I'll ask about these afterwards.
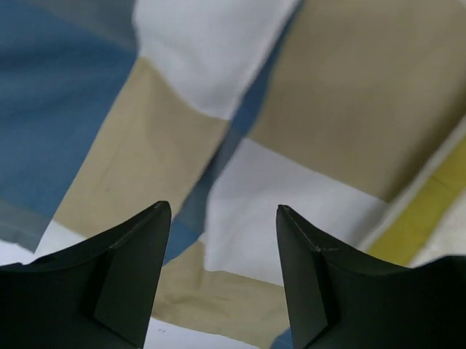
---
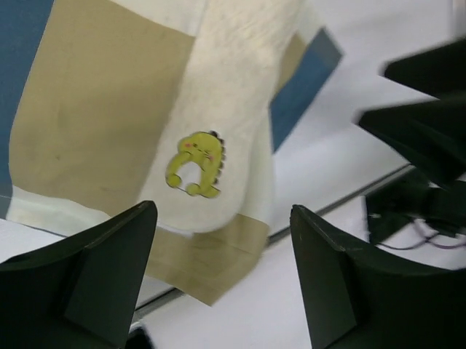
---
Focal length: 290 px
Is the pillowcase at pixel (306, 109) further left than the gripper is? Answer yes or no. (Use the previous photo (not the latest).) No
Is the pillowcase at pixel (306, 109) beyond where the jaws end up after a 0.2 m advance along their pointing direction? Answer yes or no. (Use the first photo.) No
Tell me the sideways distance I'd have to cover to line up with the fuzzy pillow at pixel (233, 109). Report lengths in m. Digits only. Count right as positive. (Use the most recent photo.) 0.005
